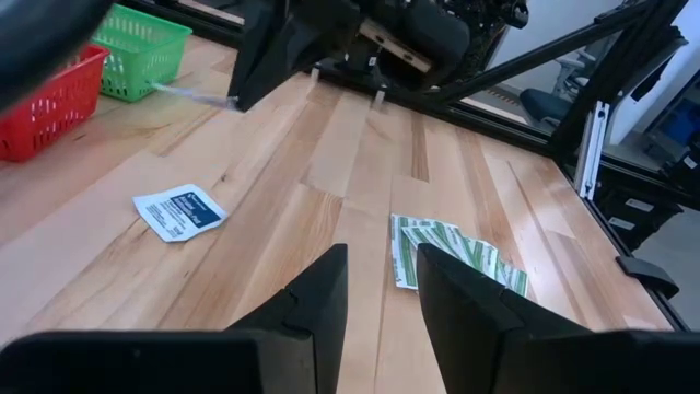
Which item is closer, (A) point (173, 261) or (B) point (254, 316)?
(B) point (254, 316)

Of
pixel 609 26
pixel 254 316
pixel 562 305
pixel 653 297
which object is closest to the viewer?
pixel 254 316

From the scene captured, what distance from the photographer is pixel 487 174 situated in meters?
0.459

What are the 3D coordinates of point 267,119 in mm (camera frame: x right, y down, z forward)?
(-96, -91, 402)

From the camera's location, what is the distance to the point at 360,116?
0.486 metres

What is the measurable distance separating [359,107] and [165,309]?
388mm

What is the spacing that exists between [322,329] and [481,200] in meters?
0.367

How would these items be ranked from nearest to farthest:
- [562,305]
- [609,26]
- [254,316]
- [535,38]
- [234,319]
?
[254,316] < [234,319] < [562,305] < [609,26] < [535,38]

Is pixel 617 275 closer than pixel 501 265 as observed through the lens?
No

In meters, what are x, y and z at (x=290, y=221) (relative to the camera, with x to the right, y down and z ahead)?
(-0.049, 0.017, 0.279)

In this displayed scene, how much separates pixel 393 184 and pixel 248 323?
31.7 cm

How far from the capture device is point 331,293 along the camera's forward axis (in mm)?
73

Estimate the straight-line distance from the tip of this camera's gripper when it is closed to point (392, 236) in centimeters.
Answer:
19.3

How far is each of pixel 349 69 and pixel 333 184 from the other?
0.295 m

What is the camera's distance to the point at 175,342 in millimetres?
35

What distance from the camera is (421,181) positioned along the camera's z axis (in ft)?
1.292

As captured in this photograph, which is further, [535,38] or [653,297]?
[535,38]

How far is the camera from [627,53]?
481 mm

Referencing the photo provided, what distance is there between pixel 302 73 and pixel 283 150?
24.4 centimetres

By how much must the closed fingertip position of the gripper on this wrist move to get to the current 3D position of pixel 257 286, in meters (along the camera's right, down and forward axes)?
(-0.070, 0.035, 0.113)

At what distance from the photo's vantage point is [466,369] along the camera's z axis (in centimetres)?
7.3

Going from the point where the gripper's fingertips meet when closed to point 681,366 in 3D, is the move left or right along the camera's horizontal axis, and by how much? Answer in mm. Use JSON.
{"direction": "right", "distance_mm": 23}

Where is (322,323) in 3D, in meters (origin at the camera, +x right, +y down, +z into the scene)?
(-0.005, 0.022, 0.063)

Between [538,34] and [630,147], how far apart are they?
1502mm

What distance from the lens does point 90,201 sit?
235mm

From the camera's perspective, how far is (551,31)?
3.030 metres

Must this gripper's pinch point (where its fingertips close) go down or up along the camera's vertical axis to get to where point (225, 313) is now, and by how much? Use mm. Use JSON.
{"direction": "down", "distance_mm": 45}
